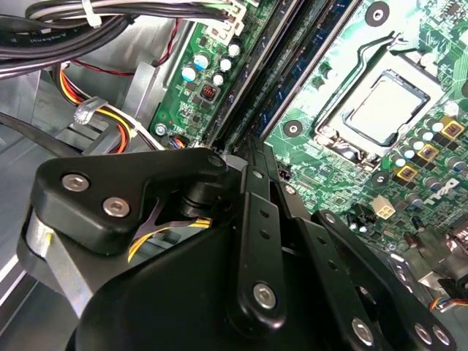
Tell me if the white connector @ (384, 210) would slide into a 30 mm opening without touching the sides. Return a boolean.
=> True
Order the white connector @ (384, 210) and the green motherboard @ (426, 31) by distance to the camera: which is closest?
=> green motherboard
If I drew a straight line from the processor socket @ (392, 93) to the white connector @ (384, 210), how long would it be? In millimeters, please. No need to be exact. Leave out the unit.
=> 84
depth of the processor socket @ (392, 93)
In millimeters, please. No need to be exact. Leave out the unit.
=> 166
